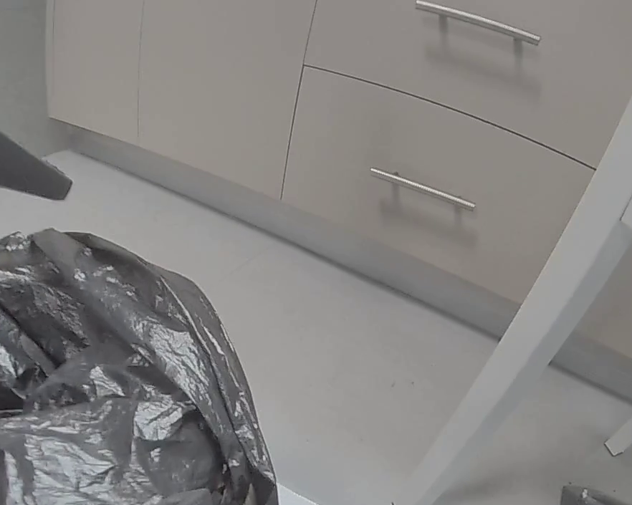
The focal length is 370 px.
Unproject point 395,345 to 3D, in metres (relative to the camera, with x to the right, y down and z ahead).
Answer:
(0.122, 0.142, 0.548)

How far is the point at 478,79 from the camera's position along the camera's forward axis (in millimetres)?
421

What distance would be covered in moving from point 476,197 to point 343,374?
0.304 meters

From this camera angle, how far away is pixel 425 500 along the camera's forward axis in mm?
285

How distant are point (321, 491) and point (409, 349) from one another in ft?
0.880

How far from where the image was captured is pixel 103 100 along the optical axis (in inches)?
30.55

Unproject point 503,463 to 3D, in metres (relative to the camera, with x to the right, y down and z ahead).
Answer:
(0.234, 0.265, 0.382)

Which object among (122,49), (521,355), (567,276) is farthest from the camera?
(122,49)

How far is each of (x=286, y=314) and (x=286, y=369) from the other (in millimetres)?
108

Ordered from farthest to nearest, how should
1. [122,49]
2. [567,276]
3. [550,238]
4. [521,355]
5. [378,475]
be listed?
[122,49], [550,238], [378,475], [521,355], [567,276]

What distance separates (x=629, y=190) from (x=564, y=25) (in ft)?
1.143

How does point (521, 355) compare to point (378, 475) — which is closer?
point (521, 355)

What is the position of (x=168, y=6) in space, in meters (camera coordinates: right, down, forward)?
(-0.272, -0.442, 0.602)

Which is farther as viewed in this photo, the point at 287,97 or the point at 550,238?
the point at 287,97

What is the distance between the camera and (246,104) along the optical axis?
0.606m

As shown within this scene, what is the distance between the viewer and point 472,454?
0.244m

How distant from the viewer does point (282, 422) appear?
406 mm

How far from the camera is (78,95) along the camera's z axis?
815 mm

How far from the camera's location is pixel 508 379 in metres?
0.199

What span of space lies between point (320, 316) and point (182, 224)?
362 millimetres

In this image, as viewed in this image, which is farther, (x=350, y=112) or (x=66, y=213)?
(x=66, y=213)

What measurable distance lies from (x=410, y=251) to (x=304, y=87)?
0.296 metres

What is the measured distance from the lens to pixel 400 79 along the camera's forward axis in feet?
1.545
